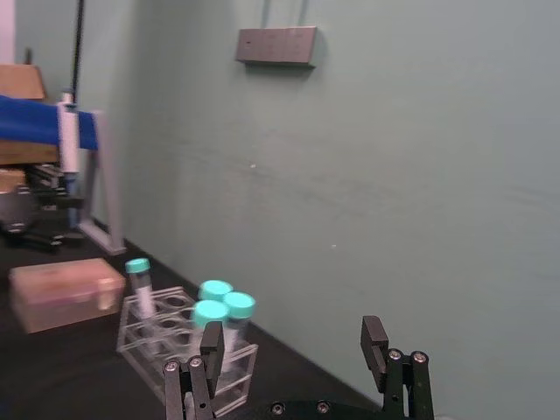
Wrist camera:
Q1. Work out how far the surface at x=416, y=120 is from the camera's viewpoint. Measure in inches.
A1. Its depth is about 28.6 inches.

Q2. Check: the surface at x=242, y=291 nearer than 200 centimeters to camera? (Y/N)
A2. Y

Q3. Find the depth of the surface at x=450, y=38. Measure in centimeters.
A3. Its depth is about 68.1 centimeters.

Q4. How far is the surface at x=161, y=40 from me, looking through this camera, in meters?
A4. About 1.249 meters.

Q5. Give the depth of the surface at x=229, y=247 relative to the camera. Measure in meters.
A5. 1.102 meters.

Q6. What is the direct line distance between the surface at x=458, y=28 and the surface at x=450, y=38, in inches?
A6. Around 0.8 inches, point to point.

